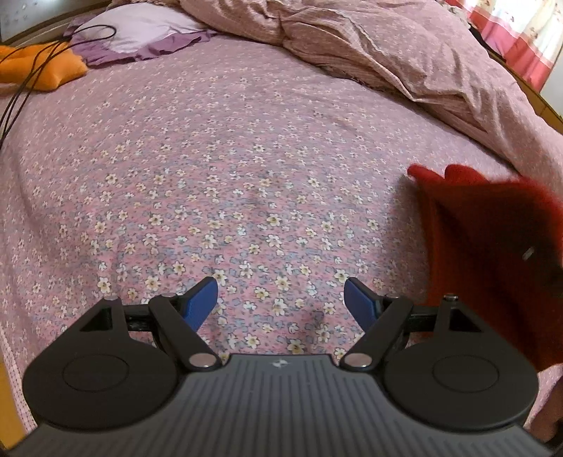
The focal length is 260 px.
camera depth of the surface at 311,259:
204 millimetres
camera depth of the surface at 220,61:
417 millimetres
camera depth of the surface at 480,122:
425 millimetres
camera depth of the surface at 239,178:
243 millimetres
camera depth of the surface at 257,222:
213 millimetres
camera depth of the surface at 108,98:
277 millimetres
